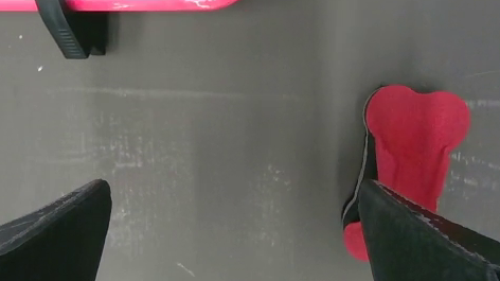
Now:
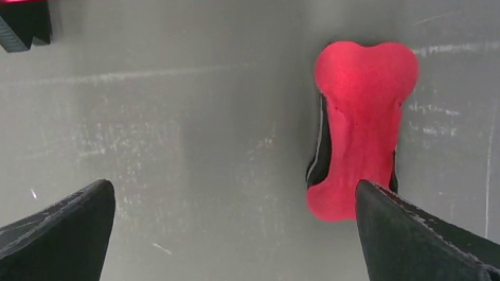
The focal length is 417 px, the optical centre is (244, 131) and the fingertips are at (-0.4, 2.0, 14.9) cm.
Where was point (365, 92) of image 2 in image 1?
[415, 136]
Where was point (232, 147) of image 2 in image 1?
[270, 176]
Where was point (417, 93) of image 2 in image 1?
[463, 144]
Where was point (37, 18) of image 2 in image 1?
[99, 29]
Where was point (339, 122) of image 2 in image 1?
[386, 162]
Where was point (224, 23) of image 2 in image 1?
[277, 56]
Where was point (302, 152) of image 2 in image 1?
[339, 189]
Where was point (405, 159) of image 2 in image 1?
[443, 207]
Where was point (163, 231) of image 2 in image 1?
[189, 251]
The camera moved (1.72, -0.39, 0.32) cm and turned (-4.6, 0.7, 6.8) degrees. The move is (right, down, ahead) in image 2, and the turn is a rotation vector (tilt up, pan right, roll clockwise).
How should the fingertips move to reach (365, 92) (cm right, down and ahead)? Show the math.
In image 1: (415, 136)
Lens distortion: small
With the camera's turn undone = (415, 136) rotated by (4.6, -0.7, -6.8) degrees = (407, 83)
Parallax in x = 407 - 365 = 42 px
Pixels from centre = 407 - 244 = 163 px
Depth = (focal length · move right - pixels from centre · move ahead) / parallax = (417 · 1.72 - 163 · 0.32) / 42 = (717.24 - 52.16) / 42 = 665.08 / 42 = 15.8 cm
Right of the camera = (x - centre x) · depth / focal length = (365 - 244) · 15.8 / 417 = 4.6 cm
Down from the camera = (y - centre y) · depth / focal length = (92 - 131) · 15.8 / 417 = -1.5 cm
Offset = (right, down, depth) - fingertips = (4.6, -1.5, 15.8) - (-0.4, 2.0, 14.9) = (5.0, -3.5, 0.9) cm
Between the fingers? no
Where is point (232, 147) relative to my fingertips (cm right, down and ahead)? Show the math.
In image 1: (270, 176)
Lens distortion: small
With the camera's turn undone = (270, 176) rotated by (4.6, -0.7, -6.8) degrees = (268, 139)
Parallax in x = 268 - 232 = 36 px
Pixels from centre = 268 - 244 = 24 px
Depth = (focal length · move right - pixels from centre · move ahead) / parallax = (417 · 1.72 - 24 · 0.32) / 36 = (717.24 - 7.68) / 36 = 709.56 / 36 = 19.7 cm
Right of the camera = (x - centre x) · depth / focal length = (232 - 244) · 19.7 / 417 = -0.6 cm
Down from the camera = (y - centre y) · depth / focal length = (147 - 131) · 19.7 / 417 = 0.8 cm
Offset = (right, down, depth) - fingertips = (-0.6, 0.8, 19.7) - (-0.4, 2.0, 14.9) = (-0.2, -1.2, 4.8) cm
Between the fingers? no
